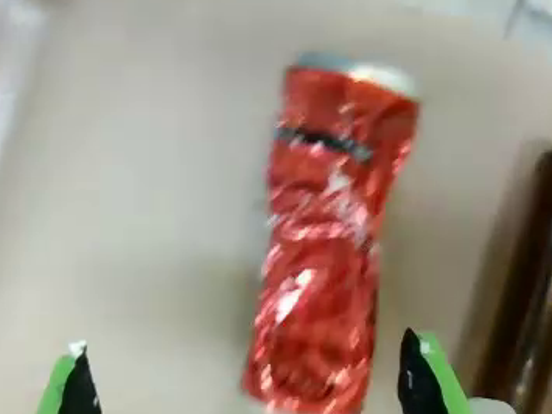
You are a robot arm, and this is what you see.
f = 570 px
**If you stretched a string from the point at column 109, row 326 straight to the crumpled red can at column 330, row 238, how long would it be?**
117 millimetres

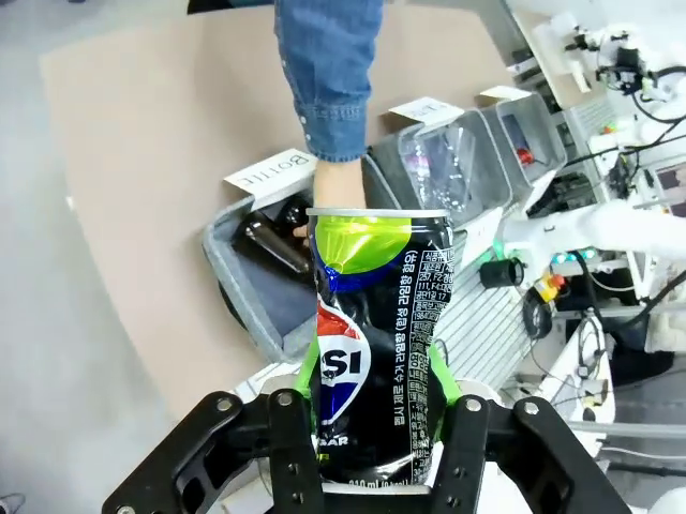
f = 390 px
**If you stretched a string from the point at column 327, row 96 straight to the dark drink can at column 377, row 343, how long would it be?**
381 millimetres

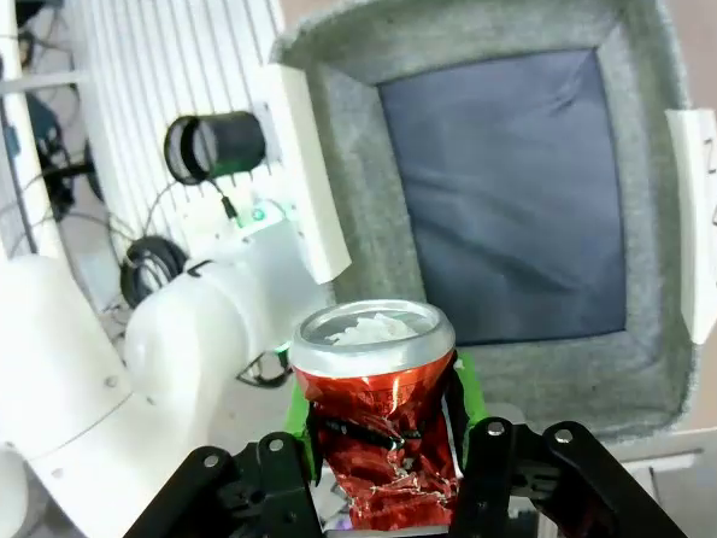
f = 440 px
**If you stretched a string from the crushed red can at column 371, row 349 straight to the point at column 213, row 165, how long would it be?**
323 millimetres

